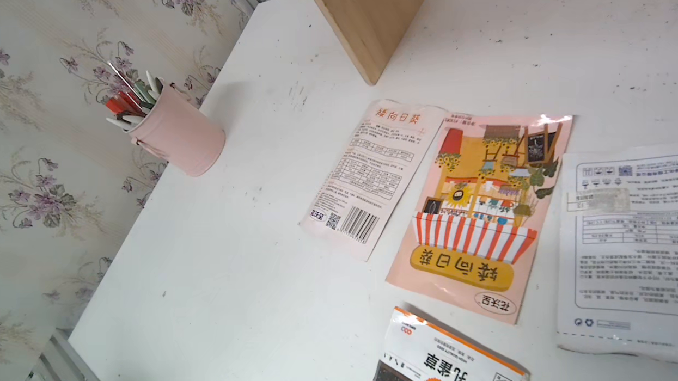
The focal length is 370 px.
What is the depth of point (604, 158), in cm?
28.2
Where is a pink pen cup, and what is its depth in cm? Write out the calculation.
Pixel: (177, 134)
Opposite edges: (162, 158), (199, 113)
Apparent size = √((199 - 162)² + (158 - 113)²) = 58 px
Real size ≈ 8.7 cm
Depth = focal length · real size / apparent size = 370 · 8.7 / 58 = 55.5 cm
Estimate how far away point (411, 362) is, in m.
0.29
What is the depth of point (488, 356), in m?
0.27
